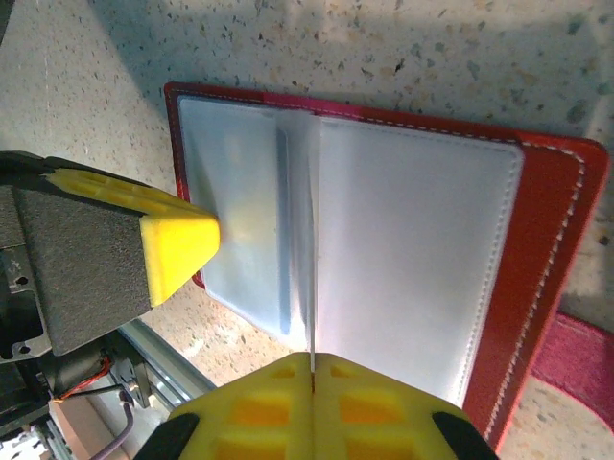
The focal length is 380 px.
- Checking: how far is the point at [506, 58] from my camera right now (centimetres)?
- 8.0 centimetres.
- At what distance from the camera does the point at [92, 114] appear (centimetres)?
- 24.1 centimetres.
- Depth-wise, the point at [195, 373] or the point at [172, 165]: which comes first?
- The point at [172, 165].
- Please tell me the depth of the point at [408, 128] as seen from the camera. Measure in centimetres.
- 9.6 centimetres.
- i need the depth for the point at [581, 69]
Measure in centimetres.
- 7.3 centimetres.
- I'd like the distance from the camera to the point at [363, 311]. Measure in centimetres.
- 12.0 centimetres.
